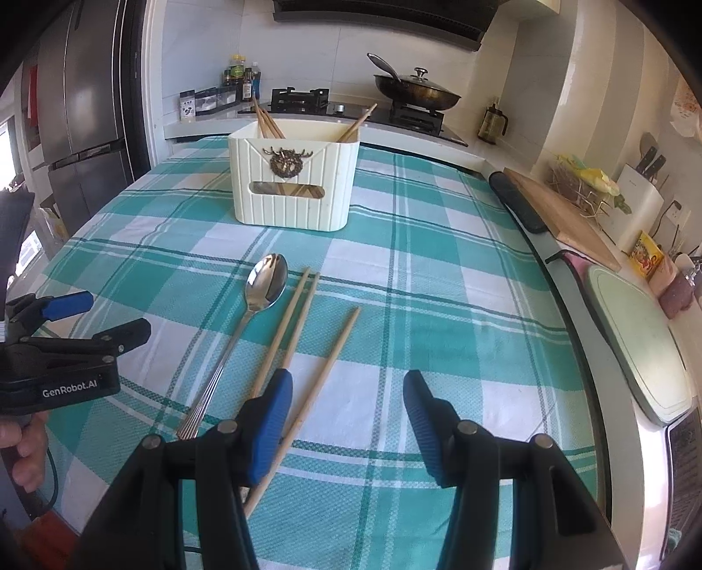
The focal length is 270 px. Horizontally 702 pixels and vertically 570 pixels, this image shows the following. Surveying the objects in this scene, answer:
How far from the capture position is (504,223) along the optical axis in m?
0.47

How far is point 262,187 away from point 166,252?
153mm

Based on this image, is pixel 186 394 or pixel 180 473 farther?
pixel 186 394

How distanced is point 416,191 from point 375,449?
0.47 meters

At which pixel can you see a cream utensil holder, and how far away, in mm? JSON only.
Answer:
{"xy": [294, 179], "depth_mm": 294}

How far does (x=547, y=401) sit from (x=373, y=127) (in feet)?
2.42

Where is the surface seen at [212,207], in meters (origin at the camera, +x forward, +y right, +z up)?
(0.369, -0.212, 0.151)

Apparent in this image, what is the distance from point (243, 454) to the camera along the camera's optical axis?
6.8 cm

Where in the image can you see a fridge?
(78, 109)

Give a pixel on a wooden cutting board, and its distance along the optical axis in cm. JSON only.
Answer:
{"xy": [565, 215], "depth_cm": 39.9}

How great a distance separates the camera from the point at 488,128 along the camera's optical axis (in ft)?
2.87

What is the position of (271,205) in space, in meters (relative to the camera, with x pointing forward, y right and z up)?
(0.322, -0.097, 0.126)

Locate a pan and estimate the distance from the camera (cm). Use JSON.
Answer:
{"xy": [417, 94], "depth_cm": 65.2}

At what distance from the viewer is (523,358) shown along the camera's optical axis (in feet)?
0.82

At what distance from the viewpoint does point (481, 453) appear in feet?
0.20

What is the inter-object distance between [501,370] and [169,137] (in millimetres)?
1064

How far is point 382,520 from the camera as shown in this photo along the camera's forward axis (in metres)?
0.14

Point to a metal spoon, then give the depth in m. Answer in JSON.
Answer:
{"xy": [265, 280], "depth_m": 0.258}

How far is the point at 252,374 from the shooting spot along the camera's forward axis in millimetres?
209

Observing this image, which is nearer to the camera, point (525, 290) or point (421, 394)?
point (421, 394)

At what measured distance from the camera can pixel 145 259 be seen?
27.8 cm

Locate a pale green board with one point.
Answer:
(635, 338)

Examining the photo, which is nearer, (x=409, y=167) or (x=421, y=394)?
(x=421, y=394)
